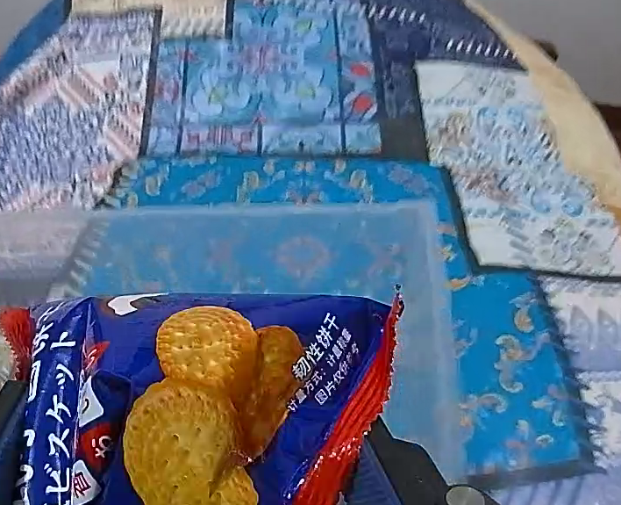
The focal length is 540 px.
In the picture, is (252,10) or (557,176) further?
(252,10)

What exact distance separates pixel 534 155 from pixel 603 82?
127.5 centimetres

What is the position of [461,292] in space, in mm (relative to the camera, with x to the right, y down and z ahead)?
(78, 19, 269)

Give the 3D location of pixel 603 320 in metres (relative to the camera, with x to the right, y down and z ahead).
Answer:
(0.156, 0.033, 0.253)

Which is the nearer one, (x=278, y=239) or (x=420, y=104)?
(x=278, y=239)

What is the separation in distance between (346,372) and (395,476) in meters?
0.024

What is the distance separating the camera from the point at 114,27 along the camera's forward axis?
0.452 meters

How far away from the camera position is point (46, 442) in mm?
89

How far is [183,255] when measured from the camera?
292 mm

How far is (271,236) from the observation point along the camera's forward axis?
30.1cm

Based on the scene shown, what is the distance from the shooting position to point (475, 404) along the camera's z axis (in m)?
0.222

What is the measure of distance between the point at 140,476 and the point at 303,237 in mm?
220

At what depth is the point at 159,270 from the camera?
285 mm

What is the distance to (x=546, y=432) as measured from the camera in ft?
0.680

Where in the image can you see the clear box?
(423, 241)

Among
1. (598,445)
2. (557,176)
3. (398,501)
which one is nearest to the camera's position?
(398,501)

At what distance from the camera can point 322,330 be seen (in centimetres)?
11.1

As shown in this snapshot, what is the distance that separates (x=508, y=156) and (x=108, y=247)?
302 mm
